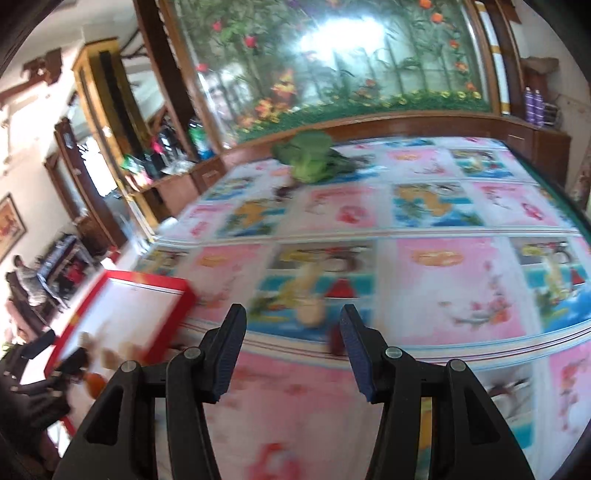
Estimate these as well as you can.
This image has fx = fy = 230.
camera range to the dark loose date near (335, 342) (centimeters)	16
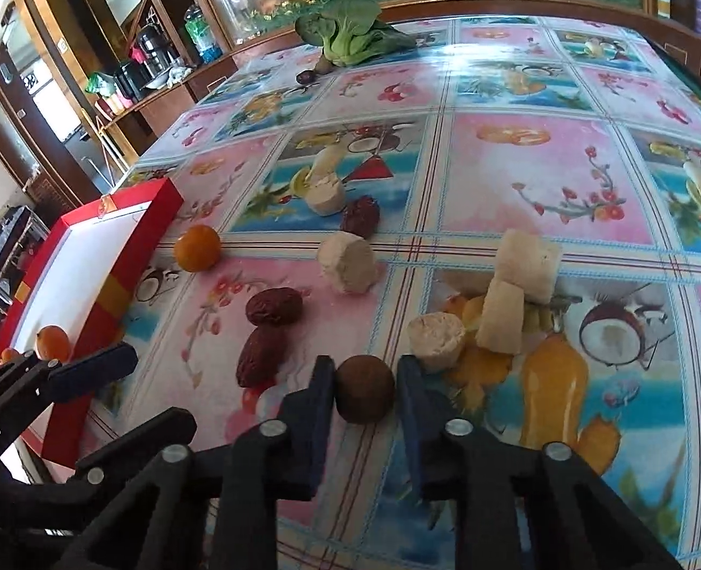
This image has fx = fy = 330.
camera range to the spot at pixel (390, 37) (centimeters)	32
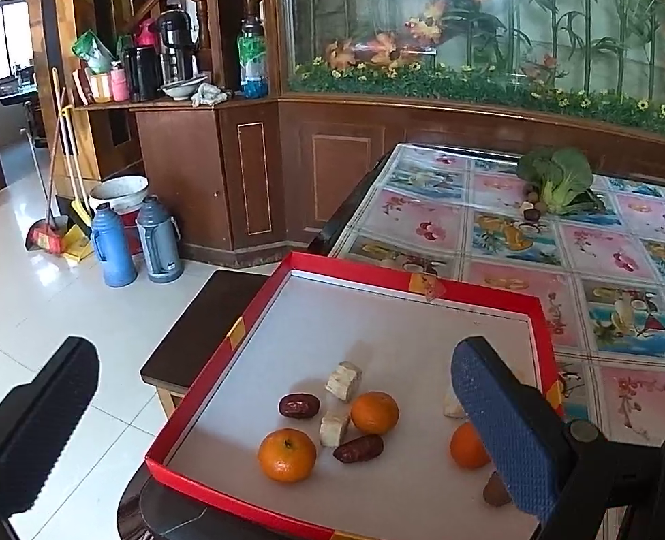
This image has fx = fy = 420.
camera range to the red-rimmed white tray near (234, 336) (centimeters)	31
